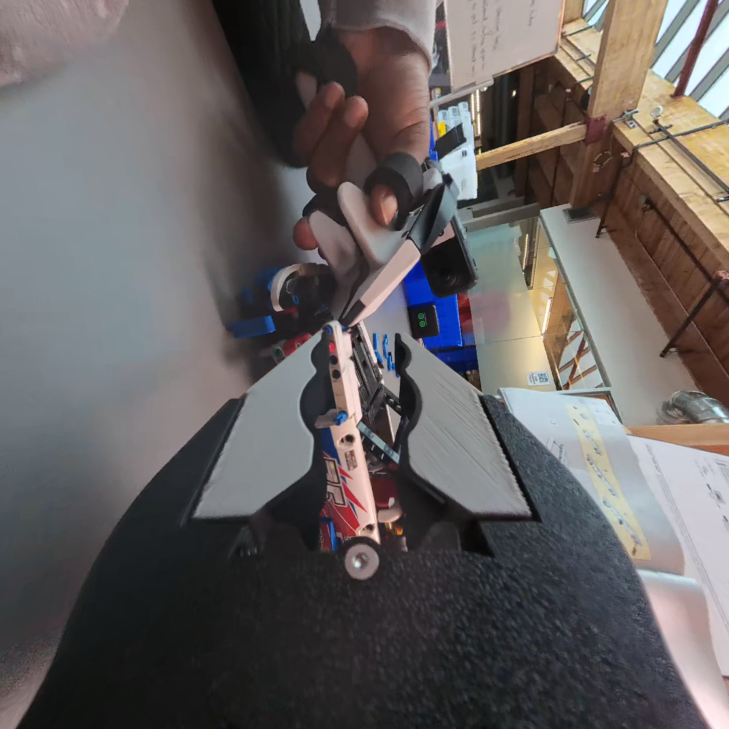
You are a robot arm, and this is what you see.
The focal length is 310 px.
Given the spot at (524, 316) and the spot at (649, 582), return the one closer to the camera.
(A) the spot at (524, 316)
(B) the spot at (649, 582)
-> B
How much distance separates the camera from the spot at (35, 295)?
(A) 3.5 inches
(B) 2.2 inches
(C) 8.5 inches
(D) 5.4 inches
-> A
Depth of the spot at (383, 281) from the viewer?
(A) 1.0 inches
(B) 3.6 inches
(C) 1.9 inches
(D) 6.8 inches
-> D
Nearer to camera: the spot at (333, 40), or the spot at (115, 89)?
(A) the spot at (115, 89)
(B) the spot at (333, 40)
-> A
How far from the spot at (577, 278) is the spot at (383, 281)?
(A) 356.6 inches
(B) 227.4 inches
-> B
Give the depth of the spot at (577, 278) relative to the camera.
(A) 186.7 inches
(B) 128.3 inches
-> A
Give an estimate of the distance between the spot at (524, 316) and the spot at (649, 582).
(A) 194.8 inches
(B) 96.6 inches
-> A
